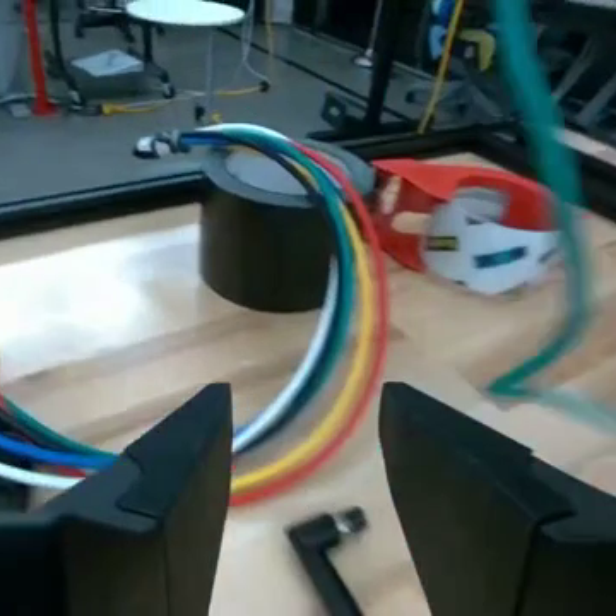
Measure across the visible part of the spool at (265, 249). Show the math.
Physical size ≈ 8.8 cm
Edge pixels: (262, 309), (271, 161)
Size in the image = √((271 − 262)² + (309 − 161)²) = 148 px
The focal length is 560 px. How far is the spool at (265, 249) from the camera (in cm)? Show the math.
Depth = focal length × physical size ÷ size in the image = 560 × 8.8 ÷ 148 = 33.3 cm
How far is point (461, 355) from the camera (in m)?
0.323
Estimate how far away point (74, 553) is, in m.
0.036
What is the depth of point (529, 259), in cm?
34.9
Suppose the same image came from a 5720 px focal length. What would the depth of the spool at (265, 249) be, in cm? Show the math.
Depth = focal length × physical size ÷ size in the image = 5720 × 8.8 ÷ 148 = 340.1 cm
